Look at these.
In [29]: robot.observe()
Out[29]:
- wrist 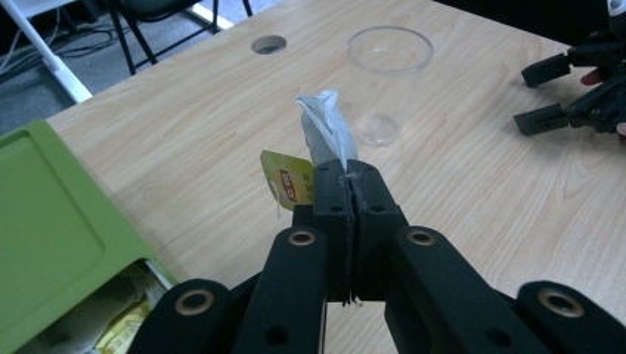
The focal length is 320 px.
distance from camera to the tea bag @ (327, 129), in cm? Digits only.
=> 12.7
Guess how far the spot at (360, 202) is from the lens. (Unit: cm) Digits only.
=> 8.6
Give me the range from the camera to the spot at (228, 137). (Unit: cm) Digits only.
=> 34.3
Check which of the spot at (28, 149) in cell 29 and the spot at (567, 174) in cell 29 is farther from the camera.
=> spot at (567, 174) in cell 29
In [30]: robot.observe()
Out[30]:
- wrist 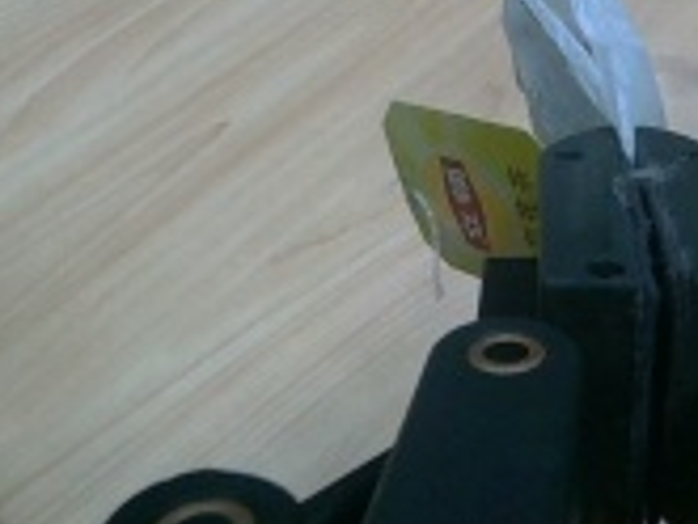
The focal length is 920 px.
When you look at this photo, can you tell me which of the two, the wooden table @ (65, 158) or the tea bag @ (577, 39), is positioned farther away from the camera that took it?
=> wooden table
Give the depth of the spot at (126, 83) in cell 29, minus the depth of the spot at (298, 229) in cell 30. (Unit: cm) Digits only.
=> 11.3
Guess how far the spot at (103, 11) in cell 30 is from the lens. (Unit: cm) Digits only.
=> 37.6
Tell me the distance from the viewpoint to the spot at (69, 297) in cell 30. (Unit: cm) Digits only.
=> 30.4
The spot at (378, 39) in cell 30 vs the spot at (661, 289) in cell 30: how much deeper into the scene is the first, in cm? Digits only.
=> 26.1
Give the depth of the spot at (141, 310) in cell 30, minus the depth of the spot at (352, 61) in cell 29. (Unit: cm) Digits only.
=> 4.2
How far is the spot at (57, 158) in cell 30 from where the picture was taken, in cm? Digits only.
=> 33.7
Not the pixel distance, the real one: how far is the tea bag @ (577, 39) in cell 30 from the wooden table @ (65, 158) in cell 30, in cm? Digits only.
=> 24.9
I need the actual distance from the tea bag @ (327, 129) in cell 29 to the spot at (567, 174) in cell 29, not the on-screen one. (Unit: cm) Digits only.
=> 28.0
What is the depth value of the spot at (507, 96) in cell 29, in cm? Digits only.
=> 36.0
